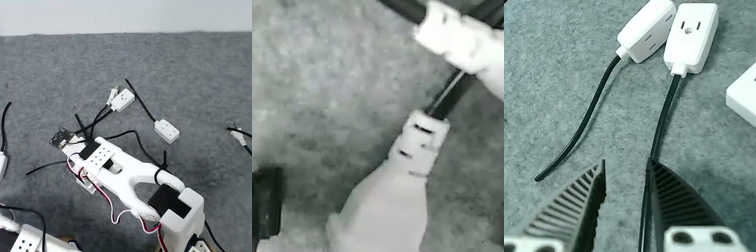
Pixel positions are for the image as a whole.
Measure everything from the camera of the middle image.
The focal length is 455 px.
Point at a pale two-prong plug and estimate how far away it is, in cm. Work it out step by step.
Location: (383, 220)
Edges: (347, 198), (427, 214)
Apparent size = sqrt((427 - 347)**2 + (214 - 198)**2) = 82 px
Physical size ~ 2.0 cm
Depth = focal length * physical size / apparent size = 455 * 2.0 / 82 = 11.1 cm
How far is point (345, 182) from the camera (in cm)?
11.7
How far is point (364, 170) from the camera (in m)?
0.115
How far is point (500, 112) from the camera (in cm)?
10.7
